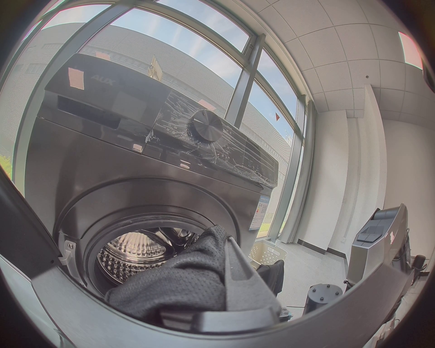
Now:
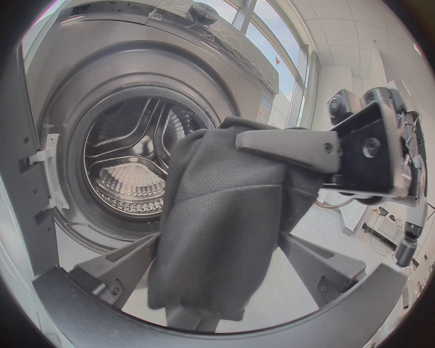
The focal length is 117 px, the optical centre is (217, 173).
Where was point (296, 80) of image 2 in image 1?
[295, 131]
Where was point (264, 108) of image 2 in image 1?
[261, 205]
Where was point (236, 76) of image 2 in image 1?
[235, 190]
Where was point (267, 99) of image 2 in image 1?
[265, 195]
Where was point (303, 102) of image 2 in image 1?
[302, 152]
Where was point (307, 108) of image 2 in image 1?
[306, 157]
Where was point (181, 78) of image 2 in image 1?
[183, 205]
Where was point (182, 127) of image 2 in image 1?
hidden
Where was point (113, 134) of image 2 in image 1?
hidden
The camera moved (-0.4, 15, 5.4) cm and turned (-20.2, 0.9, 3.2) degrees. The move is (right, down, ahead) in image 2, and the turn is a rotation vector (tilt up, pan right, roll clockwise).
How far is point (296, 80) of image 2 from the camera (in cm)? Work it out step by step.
Match in image 1: (295, 131)
Lens distortion: too large to triangulate
Depth ~ 141.6 cm
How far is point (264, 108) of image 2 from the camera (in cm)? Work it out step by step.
Match in image 1: (261, 205)
Lens distortion: too large to triangulate
Depth ~ 29.4 cm
